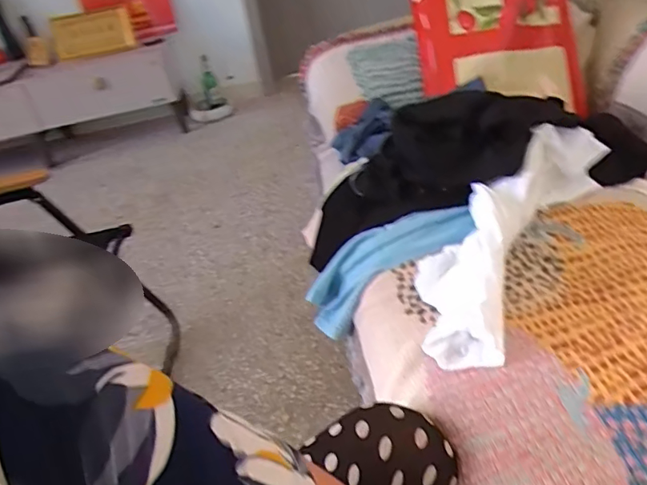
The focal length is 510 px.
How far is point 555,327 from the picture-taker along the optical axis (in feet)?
1.958

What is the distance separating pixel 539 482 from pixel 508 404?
0.264 feet

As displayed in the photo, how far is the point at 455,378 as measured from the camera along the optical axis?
22.21 inches

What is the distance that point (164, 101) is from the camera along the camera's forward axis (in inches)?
92.64

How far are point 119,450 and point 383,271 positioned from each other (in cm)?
57.8

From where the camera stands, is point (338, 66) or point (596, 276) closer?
point (596, 276)

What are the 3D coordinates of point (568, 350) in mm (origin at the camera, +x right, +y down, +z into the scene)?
(268, 119, 563)

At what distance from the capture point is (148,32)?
2263mm

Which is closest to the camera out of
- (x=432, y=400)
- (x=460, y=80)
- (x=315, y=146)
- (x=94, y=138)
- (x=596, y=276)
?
(x=432, y=400)

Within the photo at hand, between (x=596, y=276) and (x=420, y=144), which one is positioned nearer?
(x=596, y=276)

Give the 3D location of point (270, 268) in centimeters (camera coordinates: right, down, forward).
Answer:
(-15.5, 7.6, 149.4)

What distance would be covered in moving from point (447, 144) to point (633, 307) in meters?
0.340

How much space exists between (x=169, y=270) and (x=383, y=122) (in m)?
0.850

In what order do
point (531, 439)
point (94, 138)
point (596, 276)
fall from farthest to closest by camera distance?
point (94, 138)
point (596, 276)
point (531, 439)

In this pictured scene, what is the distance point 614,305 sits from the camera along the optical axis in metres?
0.614

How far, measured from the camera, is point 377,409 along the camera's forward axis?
51.6cm

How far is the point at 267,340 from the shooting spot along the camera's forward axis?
124.8 cm

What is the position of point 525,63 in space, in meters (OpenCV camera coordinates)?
(0.387, -0.342, 0.983)

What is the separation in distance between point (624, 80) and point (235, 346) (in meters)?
1.000

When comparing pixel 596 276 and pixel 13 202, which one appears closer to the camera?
pixel 596 276

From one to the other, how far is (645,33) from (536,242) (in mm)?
544

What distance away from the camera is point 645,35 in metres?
0.958

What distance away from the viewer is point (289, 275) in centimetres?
145.0
